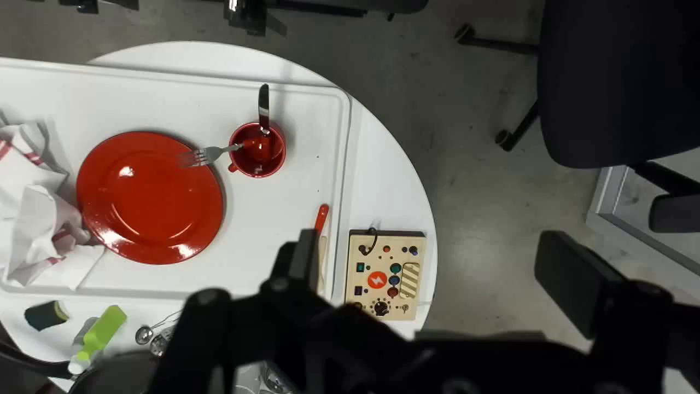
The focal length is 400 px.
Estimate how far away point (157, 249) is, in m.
0.763
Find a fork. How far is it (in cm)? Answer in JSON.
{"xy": [203, 156], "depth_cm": 60.5}
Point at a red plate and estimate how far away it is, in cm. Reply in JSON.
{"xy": [149, 201], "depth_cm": 73.7}
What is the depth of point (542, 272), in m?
0.158
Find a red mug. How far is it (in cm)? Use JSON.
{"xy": [256, 160], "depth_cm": 68.2}
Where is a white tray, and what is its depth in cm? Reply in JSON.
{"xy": [91, 103], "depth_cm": 67.7}
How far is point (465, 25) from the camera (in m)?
1.338
